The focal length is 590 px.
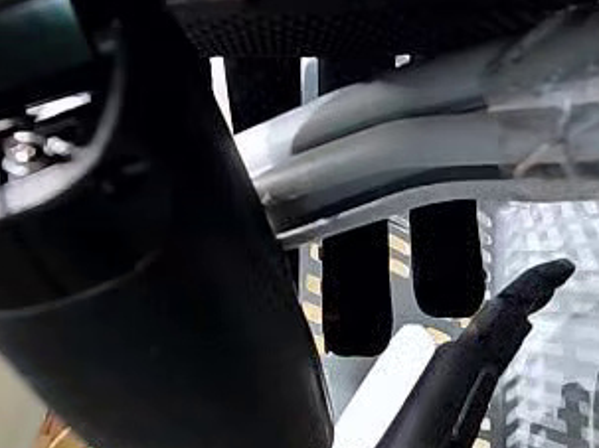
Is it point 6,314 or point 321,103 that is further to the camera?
point 321,103

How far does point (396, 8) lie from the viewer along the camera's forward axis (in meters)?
0.065

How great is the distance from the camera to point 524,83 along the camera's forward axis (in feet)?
0.274

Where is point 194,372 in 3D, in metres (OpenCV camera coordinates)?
(-0.013, 0.019, 0.075)

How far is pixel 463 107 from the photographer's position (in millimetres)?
85

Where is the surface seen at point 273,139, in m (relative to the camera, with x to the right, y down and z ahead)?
(-0.004, -0.014, 0.100)

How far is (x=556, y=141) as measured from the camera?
8.6 centimetres

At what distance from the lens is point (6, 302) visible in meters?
0.062

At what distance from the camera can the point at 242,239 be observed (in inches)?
2.75

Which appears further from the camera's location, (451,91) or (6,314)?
(451,91)

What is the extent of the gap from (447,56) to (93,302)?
0.057 m

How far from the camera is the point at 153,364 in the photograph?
7.2 centimetres

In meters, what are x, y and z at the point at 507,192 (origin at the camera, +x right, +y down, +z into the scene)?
(0.031, -0.005, 0.089)

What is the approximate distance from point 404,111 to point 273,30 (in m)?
0.026

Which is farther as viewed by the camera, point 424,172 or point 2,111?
point 424,172

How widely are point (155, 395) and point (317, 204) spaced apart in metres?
0.039

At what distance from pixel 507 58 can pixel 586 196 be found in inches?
0.99

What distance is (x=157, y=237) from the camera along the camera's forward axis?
0.061 metres

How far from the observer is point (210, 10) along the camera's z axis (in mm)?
63

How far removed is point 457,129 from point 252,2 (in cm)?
3.9
